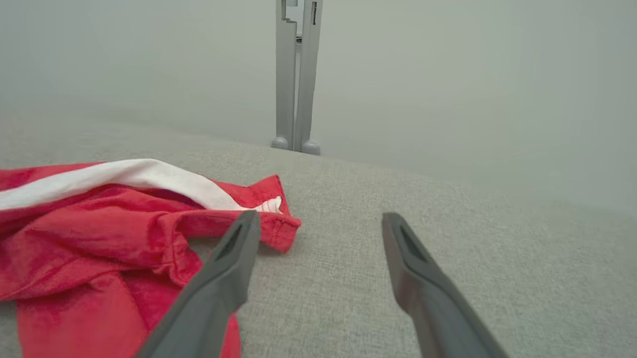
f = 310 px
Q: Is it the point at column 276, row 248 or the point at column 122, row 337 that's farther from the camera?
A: point at column 276, row 248
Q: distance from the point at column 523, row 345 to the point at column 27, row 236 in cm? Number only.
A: 30.3
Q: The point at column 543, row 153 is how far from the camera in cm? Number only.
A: 61.3
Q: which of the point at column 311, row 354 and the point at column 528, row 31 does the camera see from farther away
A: point at column 528, row 31
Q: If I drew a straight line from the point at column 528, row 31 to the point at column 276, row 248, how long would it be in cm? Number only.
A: 55.6
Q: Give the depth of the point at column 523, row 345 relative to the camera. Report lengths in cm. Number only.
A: 19.0
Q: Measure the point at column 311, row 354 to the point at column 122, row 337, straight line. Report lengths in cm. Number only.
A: 10.0
